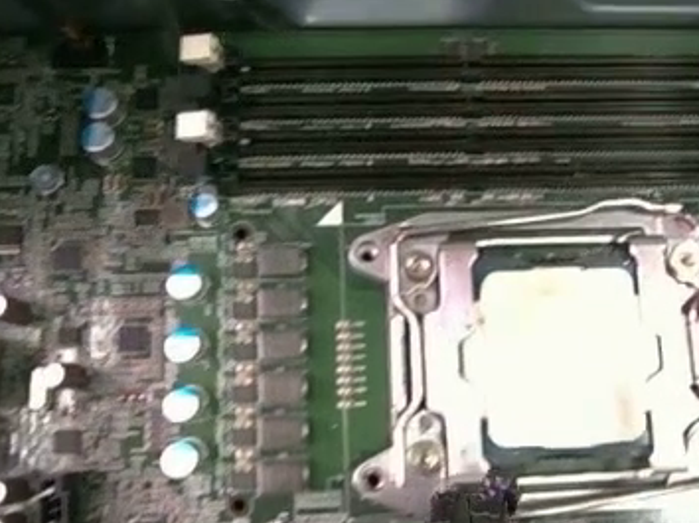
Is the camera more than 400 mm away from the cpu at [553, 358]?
no
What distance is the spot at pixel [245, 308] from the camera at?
202 mm
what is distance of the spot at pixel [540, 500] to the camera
192 mm
